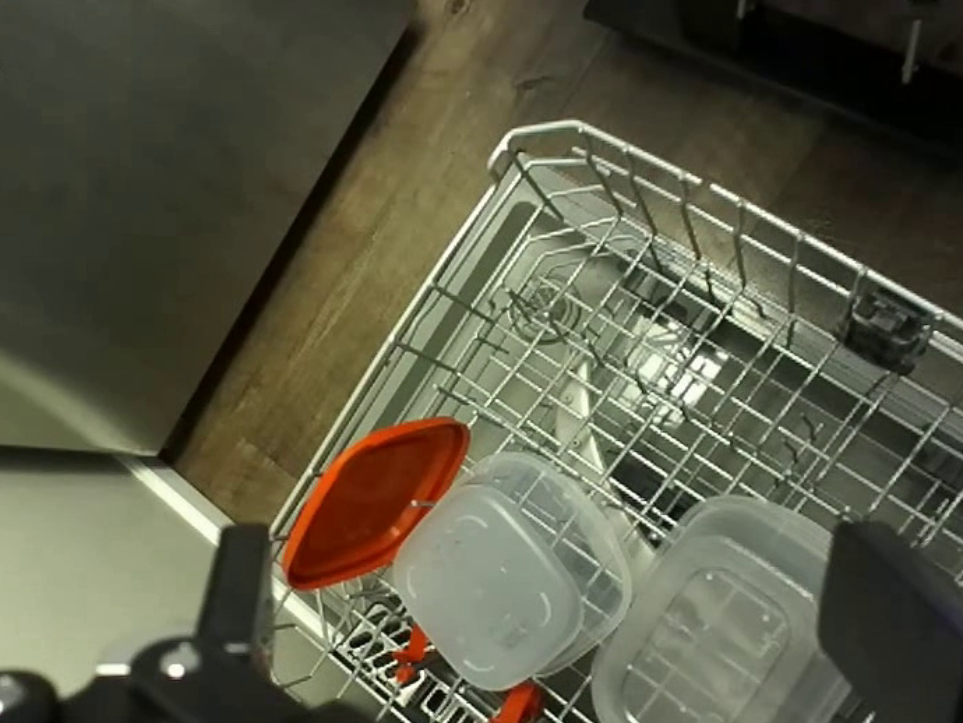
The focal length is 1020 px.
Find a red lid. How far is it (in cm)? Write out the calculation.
Position in the image: (376, 504)
Edges: (300, 590), (435, 418)
Size in pixels = sqrt((435 - 300)**2 + (590 - 418)**2) = 219 px
Actual size ~ 17.6 cm
Depth = focal length * actual size / size in pixels = 1020 * 17.6 / 219 = 82.0 cm
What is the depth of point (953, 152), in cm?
114.5
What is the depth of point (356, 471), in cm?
73.9
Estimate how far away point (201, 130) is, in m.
1.174
